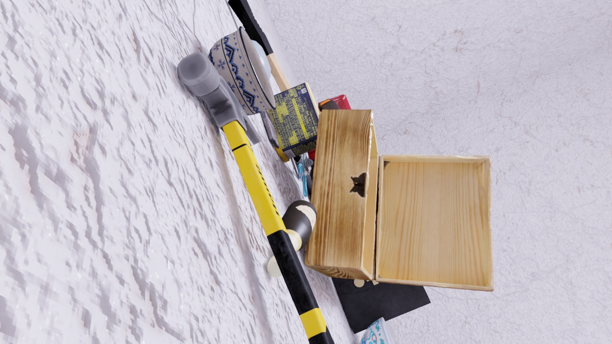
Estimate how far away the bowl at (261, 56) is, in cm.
94.3
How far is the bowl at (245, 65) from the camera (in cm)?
58.4
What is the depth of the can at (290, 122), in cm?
90.5
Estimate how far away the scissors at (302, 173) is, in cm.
96.8
